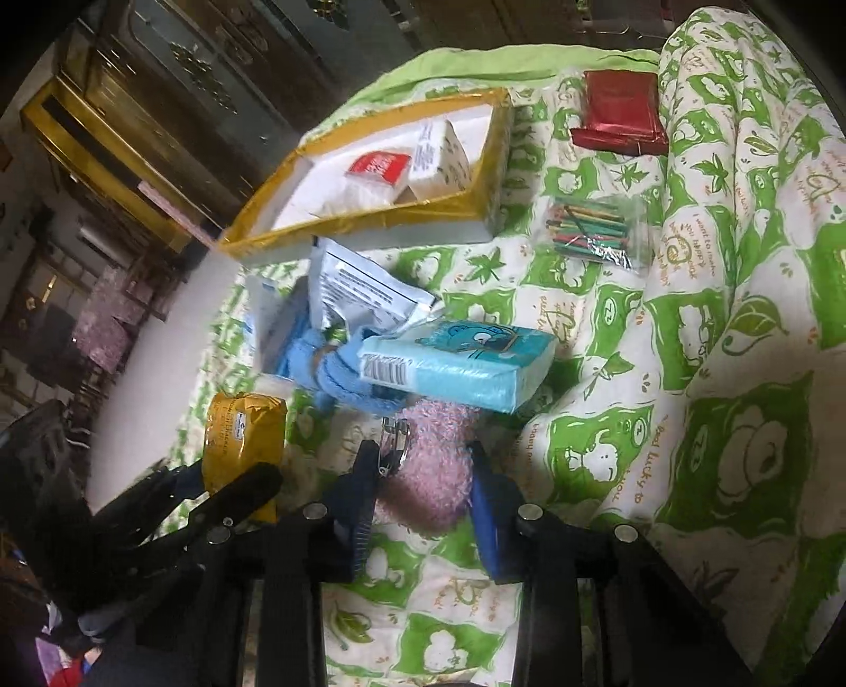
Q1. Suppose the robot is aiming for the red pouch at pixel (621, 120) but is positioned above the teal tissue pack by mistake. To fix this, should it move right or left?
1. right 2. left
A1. 1

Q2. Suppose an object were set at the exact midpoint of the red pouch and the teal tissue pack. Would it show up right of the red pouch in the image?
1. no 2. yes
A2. 1

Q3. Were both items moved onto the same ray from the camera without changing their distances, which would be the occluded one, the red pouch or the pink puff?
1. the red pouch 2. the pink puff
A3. 1

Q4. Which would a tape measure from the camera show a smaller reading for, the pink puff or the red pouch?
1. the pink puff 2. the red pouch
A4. 1

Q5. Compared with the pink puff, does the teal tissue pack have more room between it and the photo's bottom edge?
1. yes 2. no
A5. 1

